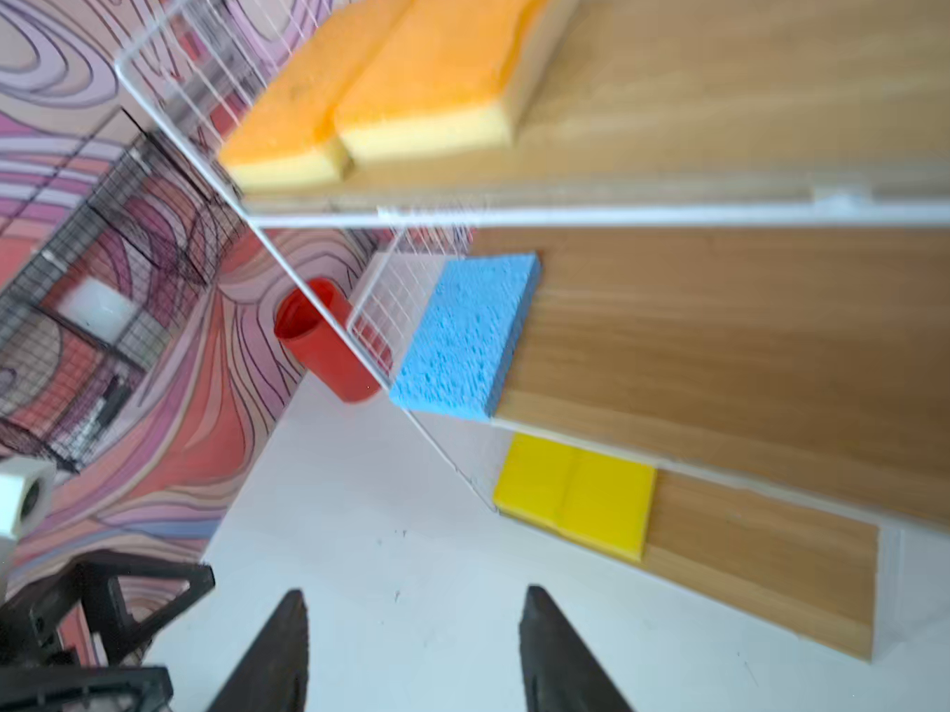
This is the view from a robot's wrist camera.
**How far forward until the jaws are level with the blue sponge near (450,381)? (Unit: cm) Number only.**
20

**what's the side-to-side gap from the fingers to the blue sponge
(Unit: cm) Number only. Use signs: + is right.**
3

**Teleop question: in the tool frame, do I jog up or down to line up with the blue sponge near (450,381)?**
down

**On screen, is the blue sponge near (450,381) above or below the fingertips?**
above

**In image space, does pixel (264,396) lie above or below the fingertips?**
above

